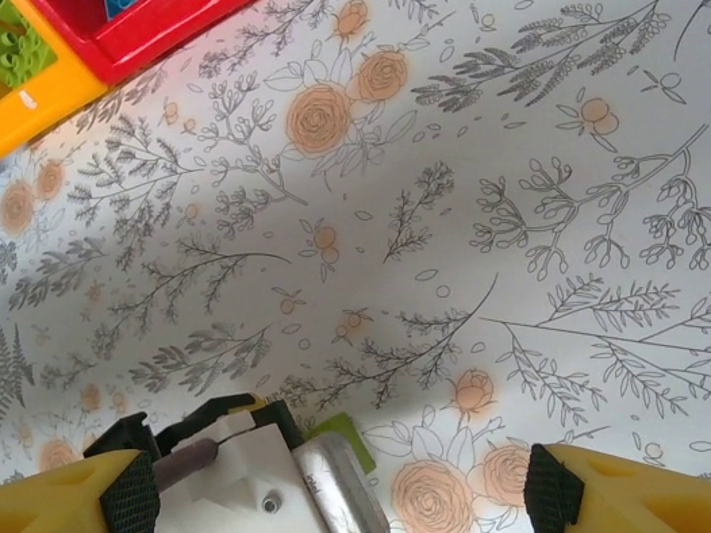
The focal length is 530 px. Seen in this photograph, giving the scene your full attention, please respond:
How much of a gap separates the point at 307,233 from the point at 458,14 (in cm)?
13.2

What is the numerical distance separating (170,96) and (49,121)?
3.35 inches

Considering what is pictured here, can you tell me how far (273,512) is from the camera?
0.504 feet

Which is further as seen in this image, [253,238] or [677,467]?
[253,238]

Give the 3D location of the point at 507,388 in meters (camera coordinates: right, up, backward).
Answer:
(0.068, -0.055, -0.238)

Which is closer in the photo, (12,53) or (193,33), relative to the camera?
(193,33)

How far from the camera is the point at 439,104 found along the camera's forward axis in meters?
0.260

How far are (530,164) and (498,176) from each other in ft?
0.049

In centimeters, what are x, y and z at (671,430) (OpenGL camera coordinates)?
(12.5, -6.5, -21.1)

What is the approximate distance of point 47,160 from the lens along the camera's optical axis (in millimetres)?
377

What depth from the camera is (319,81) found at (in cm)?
28.8

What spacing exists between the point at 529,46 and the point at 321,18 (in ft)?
0.377

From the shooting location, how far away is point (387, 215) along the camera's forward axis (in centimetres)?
26.7

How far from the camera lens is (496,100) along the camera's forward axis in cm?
24.9

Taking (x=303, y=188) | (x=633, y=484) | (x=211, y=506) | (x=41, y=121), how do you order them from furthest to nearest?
(x=41, y=121)
(x=303, y=188)
(x=211, y=506)
(x=633, y=484)

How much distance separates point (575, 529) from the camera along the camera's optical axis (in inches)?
3.09

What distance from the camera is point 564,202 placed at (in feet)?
0.767

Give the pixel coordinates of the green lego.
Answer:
(346, 437)
